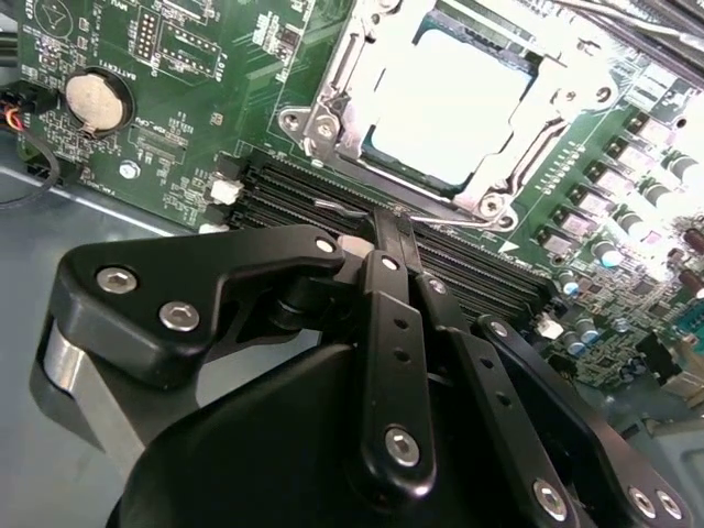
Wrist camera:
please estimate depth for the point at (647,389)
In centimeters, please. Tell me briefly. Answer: The point at (647,389) appears at a camera distance of 21.3 centimeters.
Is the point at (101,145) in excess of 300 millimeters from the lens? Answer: No
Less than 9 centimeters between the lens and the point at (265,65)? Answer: No
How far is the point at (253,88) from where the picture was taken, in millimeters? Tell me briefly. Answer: Along the camera's viewing axis, the point at (253,88) is 154 millimeters out.
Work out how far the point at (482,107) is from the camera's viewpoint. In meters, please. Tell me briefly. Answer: The point at (482,107) sits 0.146 meters from the camera.
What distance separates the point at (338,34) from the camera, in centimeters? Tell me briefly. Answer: Measured from the camera, the point at (338,34) is 14.3 centimeters away.
